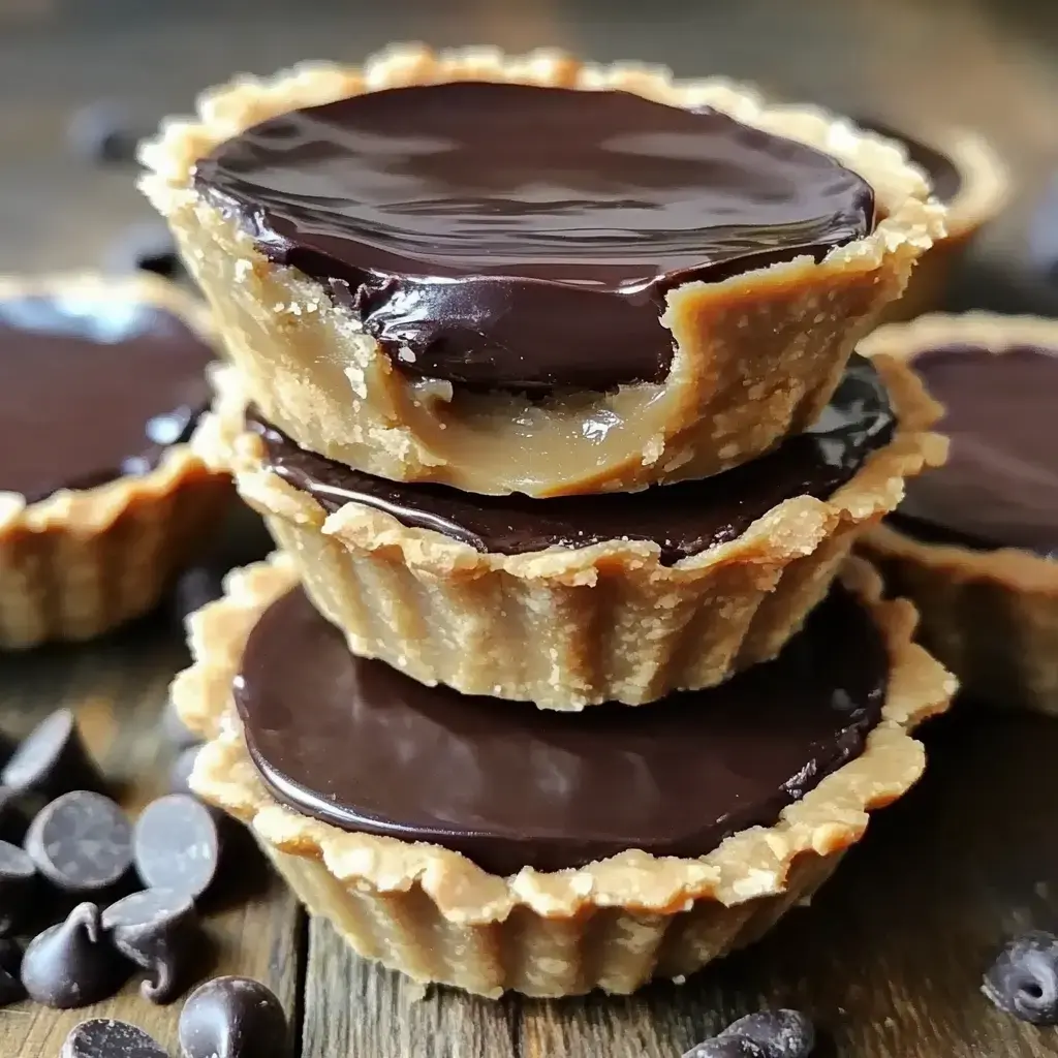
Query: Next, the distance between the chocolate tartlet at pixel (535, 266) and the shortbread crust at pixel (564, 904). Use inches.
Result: About 2.2 inches.
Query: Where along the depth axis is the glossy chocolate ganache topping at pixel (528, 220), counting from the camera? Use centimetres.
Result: About 17.8 centimetres.
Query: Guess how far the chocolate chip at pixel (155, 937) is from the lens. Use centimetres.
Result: About 19.1 centimetres.
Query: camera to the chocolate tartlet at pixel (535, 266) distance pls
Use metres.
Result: About 0.169 metres.
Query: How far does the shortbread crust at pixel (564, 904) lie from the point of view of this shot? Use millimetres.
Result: About 176 millimetres.
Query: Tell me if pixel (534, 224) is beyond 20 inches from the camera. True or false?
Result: False.
